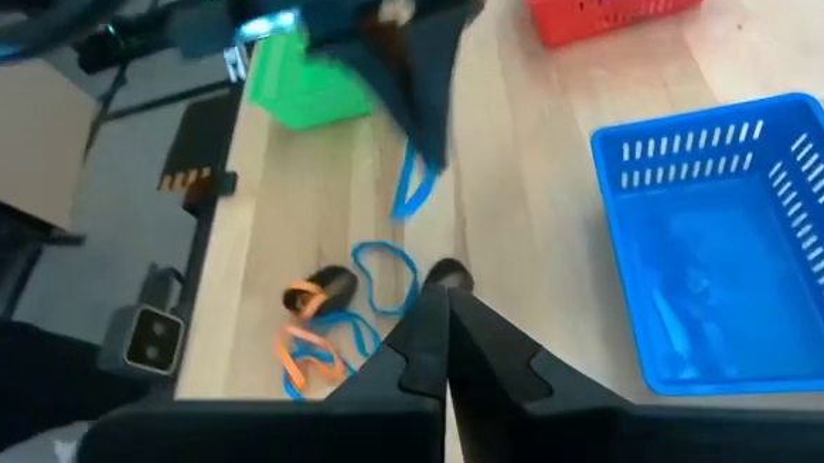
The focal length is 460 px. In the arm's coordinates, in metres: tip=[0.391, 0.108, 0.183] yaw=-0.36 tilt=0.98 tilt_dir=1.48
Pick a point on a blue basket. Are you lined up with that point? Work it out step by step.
Blue basket: pixel (731, 193)
Where the gripper would land if lowered straight down: (548, 429)
Gap right in the picture ≈ 0.132 m
Gap up in the picture ≈ 0.130 m
Picture right, in the arm's axes = (cos(yaw), sin(yaw)) = (cos(-0.36), sin(-0.36)) = (0.936, -0.352)
Picture up, in the arm's axes = (-sin(yaw), cos(yaw)) = (0.352, 0.936)
Move = gap right · picture right + gap up · picture up = 0.132 · (0.936, -0.352) + 0.130 · (0.352, 0.936) = (0.169, 0.075) m
New position = tip + move = (0.391, 0.108) + (0.169, 0.075) = (0.560, 0.183) m
Distance to move = √(0.169² + 0.075²) = 0.185 m
Lined up (within 0.02 m)? 0.185 ≥ 0.02, so no
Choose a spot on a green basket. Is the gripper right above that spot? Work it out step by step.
Green basket: pixel (309, 92)
Where the gripper would land if lowered straight down: (548, 429)
Gap right in the picture ≈ -0.150 m
Gap up in the picture ≈ 0.265 m
Picture right, in the arm's axes = (cos(yaw), sin(yaw)) = (cos(-0.36), sin(-0.36)) = (0.936, -0.352)
Picture up, in the arm's axes = (-sin(yaw), cos(yaw)) = (0.352, 0.936)
Move = gap right · picture right + gap up · picture up = -0.150 · (0.936, -0.352) + 0.265 · (0.352, 0.936) = (-0.047, 0.301) m
New position = tip + move = (0.391, 0.108) + (-0.047, 0.301) = (0.344, 0.409) m
Distance to move = √((-0.047)² + 0.301²) = 0.305 m
Lined up (within 0.02 m)? 0.305 ≥ 0.02, so no
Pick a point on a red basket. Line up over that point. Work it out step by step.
Red basket: pixel (582, 7)
Where the gripper would land if lowered straight down: (548, 429)
Gap right in the picture ≈ 0.078 m
Gap up in the picture ≈ 0.293 m
Picture right, in the arm's axes = (cos(yaw), sin(yaw)) = (cos(-0.36), sin(-0.36)) = (0.936, -0.352)
Picture up, in the arm's axes = (-sin(yaw), cos(yaw)) = (0.352, 0.936)
Move = gap right · picture right + gap up · picture up = 0.078 · (0.936, -0.352) + 0.293 · (0.352, 0.936) = (0.176, 0.247) m
New position = tip + move = (0.391, 0.108) + (0.176, 0.247) = (0.567, 0.355) m
Distance to move = √(0.176² + 0.247²) = 0.303 m
Lined up before the move (within 0.02 m)? 0.303 ≥ 0.02, so no
